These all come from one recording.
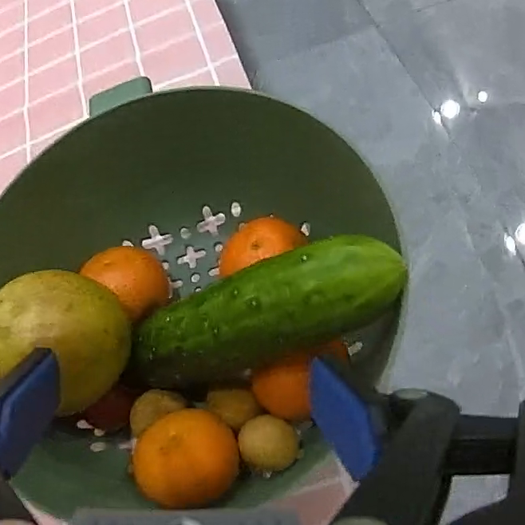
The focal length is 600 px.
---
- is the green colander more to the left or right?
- left
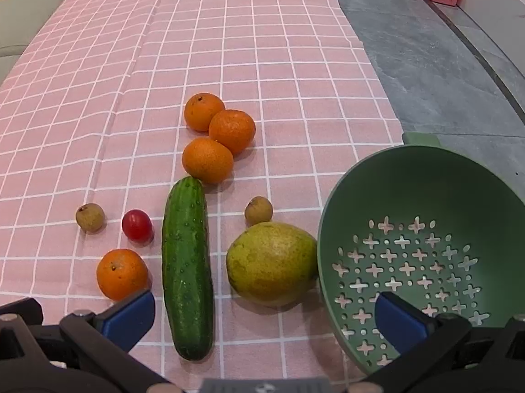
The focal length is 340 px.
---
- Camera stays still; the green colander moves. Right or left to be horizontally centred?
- left
